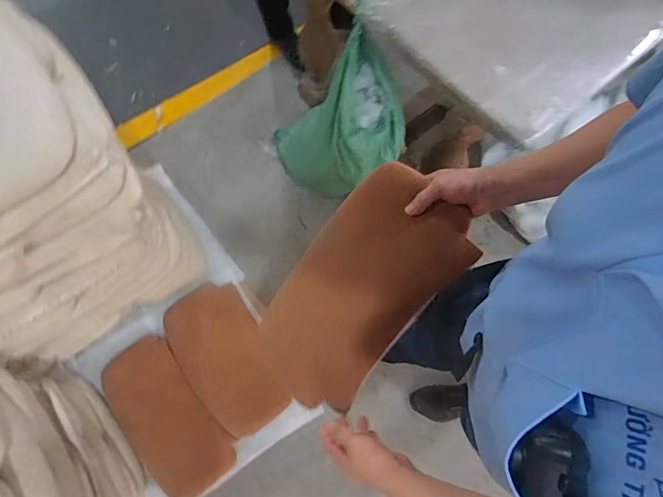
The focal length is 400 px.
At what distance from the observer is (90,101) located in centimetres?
67.9

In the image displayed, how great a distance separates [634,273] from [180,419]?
114.6cm

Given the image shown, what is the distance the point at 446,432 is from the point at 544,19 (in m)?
1.148

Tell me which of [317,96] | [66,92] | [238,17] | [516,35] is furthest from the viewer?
[238,17]

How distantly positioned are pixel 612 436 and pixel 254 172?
154.9 cm

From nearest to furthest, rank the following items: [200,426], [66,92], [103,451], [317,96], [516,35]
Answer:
[66,92], [516,35], [103,451], [200,426], [317,96]

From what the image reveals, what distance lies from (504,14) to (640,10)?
11.61 inches

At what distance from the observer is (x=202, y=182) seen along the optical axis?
1.554 meters

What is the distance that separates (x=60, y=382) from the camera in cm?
108.3

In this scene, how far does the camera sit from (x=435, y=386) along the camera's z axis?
128.6 cm

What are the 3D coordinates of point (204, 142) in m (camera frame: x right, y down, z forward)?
(-0.510, -0.426, 1.596)

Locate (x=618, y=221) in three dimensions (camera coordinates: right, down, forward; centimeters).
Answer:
(18.8, -1.8, 26.0)

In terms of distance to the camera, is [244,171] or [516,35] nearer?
[516,35]

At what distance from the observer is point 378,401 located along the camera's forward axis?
1301 millimetres

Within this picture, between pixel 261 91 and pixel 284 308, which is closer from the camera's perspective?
pixel 284 308

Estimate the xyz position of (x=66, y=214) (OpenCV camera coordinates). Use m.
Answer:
(-0.435, -0.056, 0.650)

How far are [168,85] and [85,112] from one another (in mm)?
1375

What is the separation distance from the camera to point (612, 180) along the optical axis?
0.280m

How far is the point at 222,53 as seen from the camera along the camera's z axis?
186.4 centimetres

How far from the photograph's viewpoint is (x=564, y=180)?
20.60 inches

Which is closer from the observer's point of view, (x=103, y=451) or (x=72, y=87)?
(x=72, y=87)

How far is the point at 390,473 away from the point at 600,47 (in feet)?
3.046

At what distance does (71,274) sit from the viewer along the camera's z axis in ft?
2.471
